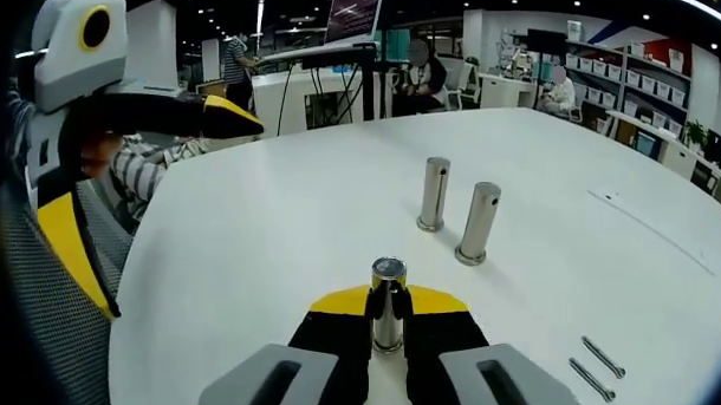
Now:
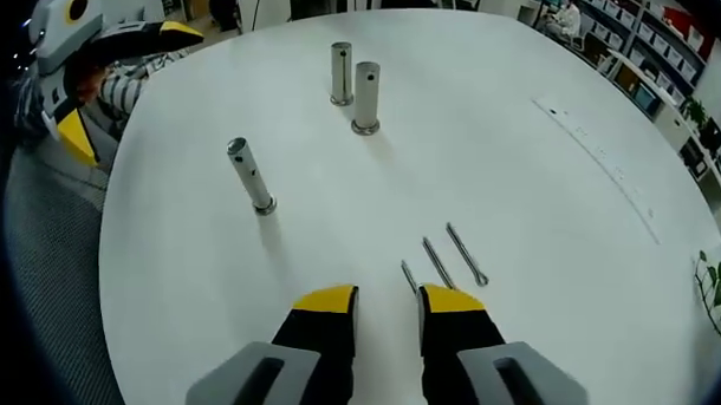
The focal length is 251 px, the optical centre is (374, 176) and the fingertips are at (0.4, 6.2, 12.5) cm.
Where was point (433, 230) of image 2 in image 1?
[573, 348]
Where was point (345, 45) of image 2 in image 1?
[443, 162]
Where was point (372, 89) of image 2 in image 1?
[492, 213]
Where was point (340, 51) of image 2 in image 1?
[440, 168]
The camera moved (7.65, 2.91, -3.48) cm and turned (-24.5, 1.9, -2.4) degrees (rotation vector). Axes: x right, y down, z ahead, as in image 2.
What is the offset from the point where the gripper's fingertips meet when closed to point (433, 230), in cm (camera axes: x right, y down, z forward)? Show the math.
In image 1: (573, 348)
Lens distortion: too large to triangulate
Depth ≈ 16.8 cm
Right of the camera = (x - centre x) * depth / focal length = (433 - 374) * 16.8 / 251 = 3.9 cm
Down from the camera = (y - centre y) * depth / focal length = (230 - 176) * 16.8 / 251 = 3.6 cm
Offset = (right, down, depth) - fingertips = (3.9, 3.6, 16.8) - (0.4, 6.2, 12.5) = (3.5, -2.6, 4.3) cm
Between the fingers? no
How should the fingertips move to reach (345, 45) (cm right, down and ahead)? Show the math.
In image 1: (443, 162)
Lens distortion: noticeable, but triangulation still works here
Corrected for the turn = (443, 162) rotated by (24.5, -1.9, 2.4) degrees = (445, 48)
Parallax in x = 445 - 345 = 100 px
Pixels from centre = 445 - 374 = 71 px
Depth = (focal length * move right - pixels from centre * move ahead) / parallax = (251 * 7.65 - 71 * (-3.48)) / 100 = (1920.15 - (-247.08)) / 100 = 2167.23 / 100 = 21.7 cm
Right of the camera ≈ -2.8 cm
Down from the camera ≈ -12.7 cm
Offset = (right, down, depth) - fingertips = (-2.8, -12.7, 21.7) - (0.4, 6.2, 12.5) = (-3.2, -18.9, 9.2) cm
Between the fingers? no
